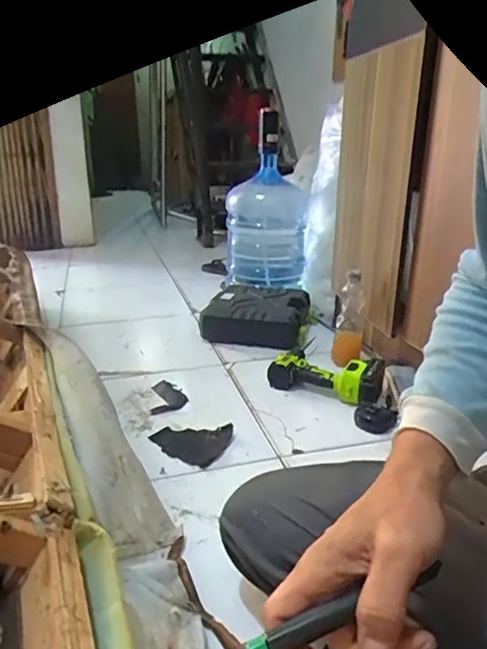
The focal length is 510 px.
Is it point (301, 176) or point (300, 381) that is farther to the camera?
point (301, 176)

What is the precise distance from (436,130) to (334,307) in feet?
2.141

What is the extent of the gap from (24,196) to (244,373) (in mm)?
1608

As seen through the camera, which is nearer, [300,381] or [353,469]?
[353,469]

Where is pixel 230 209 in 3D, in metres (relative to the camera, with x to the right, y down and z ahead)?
(-0.041, -0.361, 1.597)

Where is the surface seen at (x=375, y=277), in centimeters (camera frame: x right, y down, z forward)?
(29.9, -10.6, 115.4)

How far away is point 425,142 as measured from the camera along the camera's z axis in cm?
97.3

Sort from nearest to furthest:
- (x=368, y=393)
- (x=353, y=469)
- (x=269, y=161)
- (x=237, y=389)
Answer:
(x=353, y=469) → (x=368, y=393) → (x=237, y=389) → (x=269, y=161)

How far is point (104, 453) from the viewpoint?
686 mm

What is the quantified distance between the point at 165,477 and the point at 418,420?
534 mm

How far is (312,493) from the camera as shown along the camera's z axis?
539 millimetres

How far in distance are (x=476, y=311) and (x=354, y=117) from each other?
0.944m

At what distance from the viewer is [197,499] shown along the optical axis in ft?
2.527

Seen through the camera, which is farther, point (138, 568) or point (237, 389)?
point (237, 389)

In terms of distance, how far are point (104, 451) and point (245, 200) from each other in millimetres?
1107

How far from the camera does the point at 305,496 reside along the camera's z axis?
53.7 centimetres

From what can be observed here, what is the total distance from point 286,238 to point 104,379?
0.770m

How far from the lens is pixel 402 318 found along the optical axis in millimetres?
1080

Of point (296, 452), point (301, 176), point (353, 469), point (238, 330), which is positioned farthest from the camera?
point (301, 176)

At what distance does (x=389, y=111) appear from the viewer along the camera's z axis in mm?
1071

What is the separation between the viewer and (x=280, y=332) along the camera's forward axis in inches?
50.59

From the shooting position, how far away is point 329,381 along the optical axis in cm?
106.1

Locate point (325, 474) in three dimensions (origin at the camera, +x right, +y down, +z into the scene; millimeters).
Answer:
(91, 166, 566)
